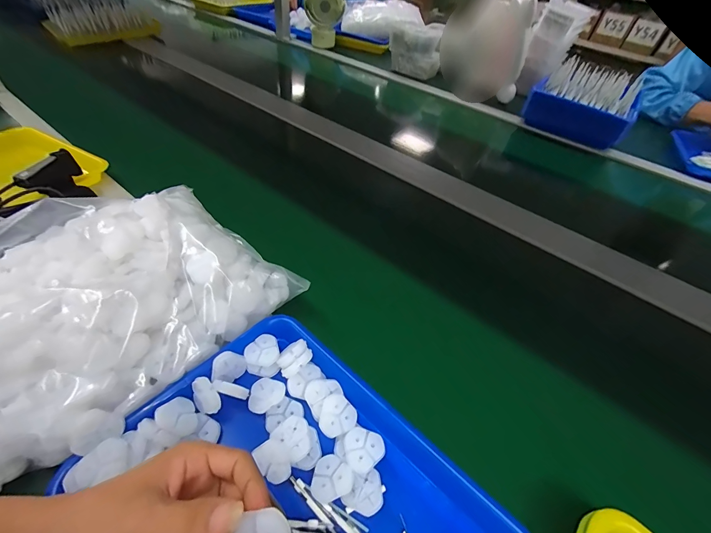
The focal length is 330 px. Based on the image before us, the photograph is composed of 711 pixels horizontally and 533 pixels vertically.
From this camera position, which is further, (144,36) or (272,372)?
(144,36)

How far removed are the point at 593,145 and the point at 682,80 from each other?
0.49 meters

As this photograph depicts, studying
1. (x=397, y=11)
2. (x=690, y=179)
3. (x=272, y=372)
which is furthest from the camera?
(x=397, y=11)

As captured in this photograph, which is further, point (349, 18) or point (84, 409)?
point (349, 18)

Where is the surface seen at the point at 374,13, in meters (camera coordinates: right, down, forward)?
(0.066, -0.920, 1.218)

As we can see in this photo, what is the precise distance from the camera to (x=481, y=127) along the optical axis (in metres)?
1.07

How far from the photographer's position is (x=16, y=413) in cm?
26.3

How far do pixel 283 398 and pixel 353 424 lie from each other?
0.07 m

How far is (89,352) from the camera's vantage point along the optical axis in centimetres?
28.7

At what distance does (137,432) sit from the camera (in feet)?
0.94

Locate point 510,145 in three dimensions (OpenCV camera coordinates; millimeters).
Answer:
(446, -348, 971)

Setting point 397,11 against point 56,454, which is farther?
point 397,11

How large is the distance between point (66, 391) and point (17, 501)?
79 millimetres

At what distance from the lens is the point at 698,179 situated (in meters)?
0.82

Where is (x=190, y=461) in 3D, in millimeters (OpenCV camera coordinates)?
(-113, 133, 224)

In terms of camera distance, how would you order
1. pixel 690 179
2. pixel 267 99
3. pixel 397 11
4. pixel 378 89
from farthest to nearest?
pixel 378 89 → pixel 397 11 → pixel 267 99 → pixel 690 179

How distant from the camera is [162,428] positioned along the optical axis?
0.29 m

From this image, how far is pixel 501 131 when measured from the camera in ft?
3.46

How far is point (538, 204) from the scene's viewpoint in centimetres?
109.8

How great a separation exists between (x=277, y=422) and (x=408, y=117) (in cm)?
114.3

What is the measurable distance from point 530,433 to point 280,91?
4.739 ft

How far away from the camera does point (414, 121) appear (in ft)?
3.97
